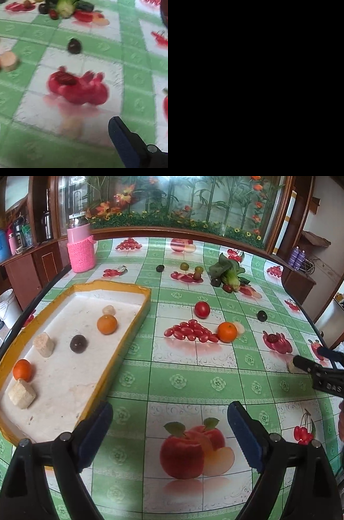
Query: Please tell me the depth of the dark red fruit at (66, 79) as seen from the camera. Tell me briefly.
Result: Estimated at 19.8 centimeters.
Query: For the blurred pale chunk at (71, 126) and the spot at pixel (67, 41), which is farther from the camera? Answer in a sentence.
Result: The spot at pixel (67, 41) is farther.
Query: Give me the depth of the spot at pixel (70, 96). Tell me briefly.
Result: Close to 19.6 centimeters.
